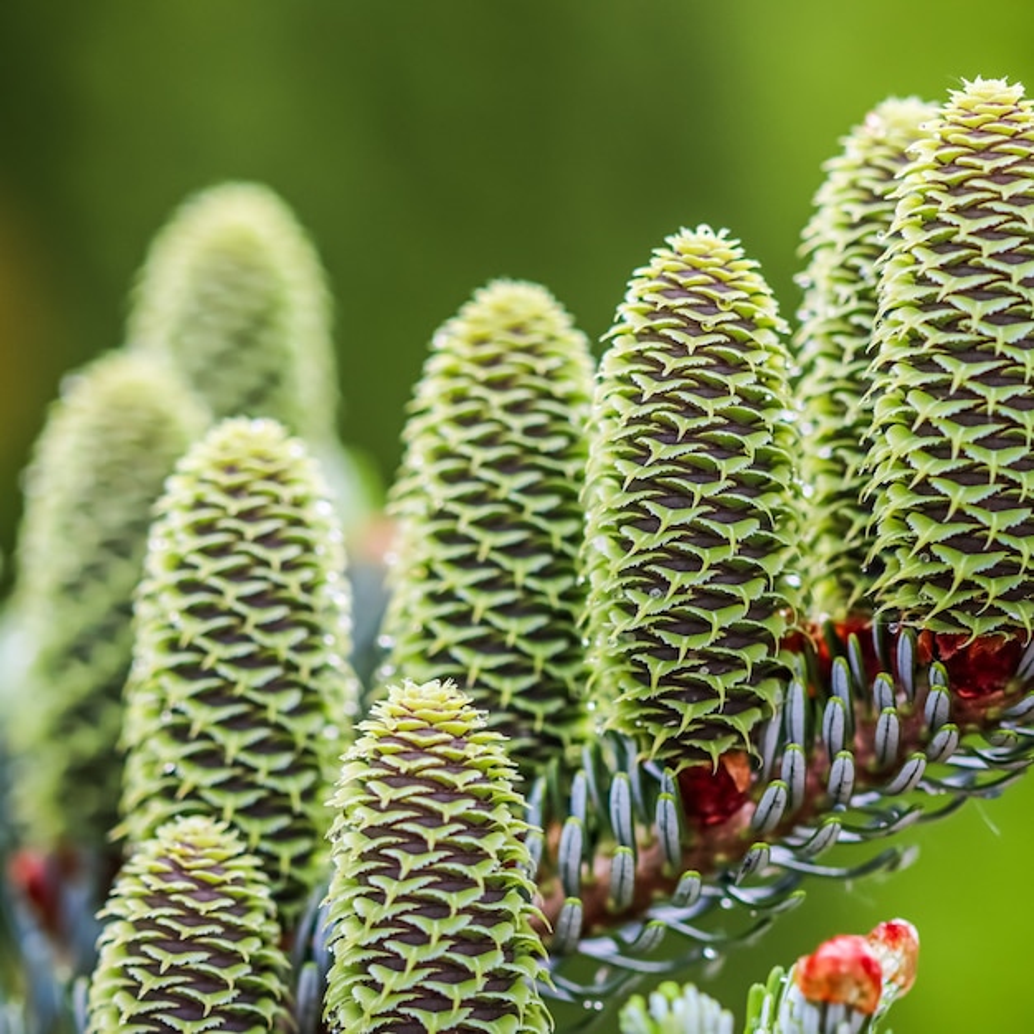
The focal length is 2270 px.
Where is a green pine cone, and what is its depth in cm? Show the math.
Location: (689, 504)
Opposite edges: (679, 762), (704, 227)
Size in pixels = sqrt((704 - 679)^2 + (762 - 227)^2) = 536 px
True size ≈ 5.5 cm
Depth = focal length * true size / size in pixels = 2270 * 5.5 / 536 = 23.3 cm
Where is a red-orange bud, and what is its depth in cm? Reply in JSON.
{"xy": [841, 973], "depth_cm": 22.0}
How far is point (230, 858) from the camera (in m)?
0.240
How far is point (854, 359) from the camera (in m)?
0.246
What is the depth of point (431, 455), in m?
0.259
